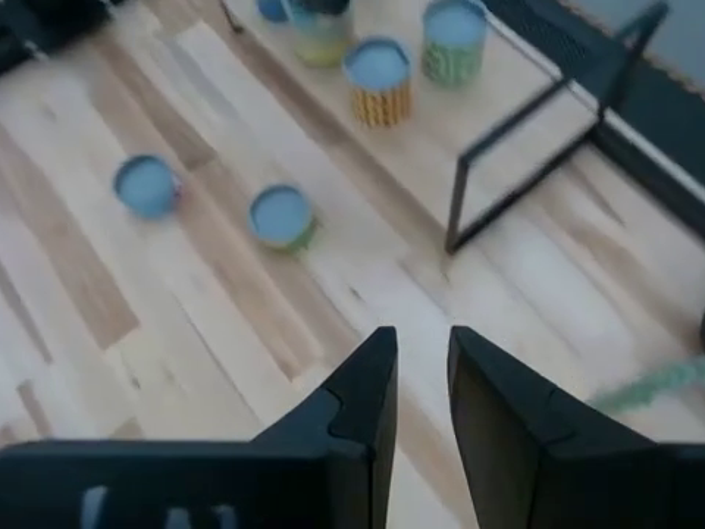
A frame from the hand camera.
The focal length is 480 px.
range to the can at pixel 378,68: 44 centimeters
the can at pixel 378,68 measured width: 6 centimeters
